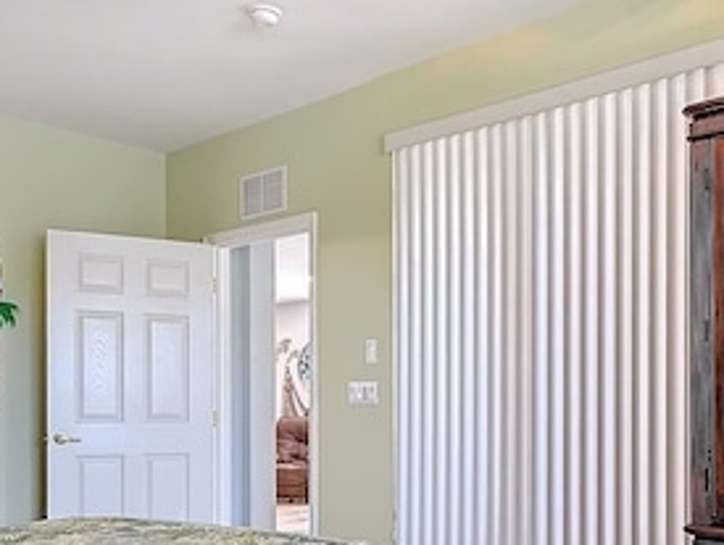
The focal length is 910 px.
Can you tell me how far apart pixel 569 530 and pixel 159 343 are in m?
2.72

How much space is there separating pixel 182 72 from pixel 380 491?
2.15m

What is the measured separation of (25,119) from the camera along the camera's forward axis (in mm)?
5254

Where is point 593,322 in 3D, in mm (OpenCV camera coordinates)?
(890, 194, 3436)

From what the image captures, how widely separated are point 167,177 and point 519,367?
9.80 ft

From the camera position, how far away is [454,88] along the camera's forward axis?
413cm

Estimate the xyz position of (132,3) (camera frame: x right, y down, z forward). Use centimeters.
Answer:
(-85, -99, 378)

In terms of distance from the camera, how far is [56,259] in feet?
16.4

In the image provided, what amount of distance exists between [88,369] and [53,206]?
0.96m

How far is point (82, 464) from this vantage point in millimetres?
4873

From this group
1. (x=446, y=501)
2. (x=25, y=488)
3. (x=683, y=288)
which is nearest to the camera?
(x=683, y=288)

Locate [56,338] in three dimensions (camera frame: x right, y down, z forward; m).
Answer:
(-1.56, 0.36, 4.93)

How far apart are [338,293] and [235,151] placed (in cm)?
120

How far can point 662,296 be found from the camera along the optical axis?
323 cm

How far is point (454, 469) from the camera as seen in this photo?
154 inches

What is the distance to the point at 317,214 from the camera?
4.82 meters

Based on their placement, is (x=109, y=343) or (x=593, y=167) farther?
(x=109, y=343)

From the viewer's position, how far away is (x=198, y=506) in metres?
5.18

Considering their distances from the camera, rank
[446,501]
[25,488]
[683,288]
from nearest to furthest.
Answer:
[683,288] → [446,501] → [25,488]

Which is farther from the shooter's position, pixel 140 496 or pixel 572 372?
pixel 140 496

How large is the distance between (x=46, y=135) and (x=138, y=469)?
74.1 inches

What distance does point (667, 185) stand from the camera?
3.27m

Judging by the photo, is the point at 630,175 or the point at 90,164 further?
the point at 90,164
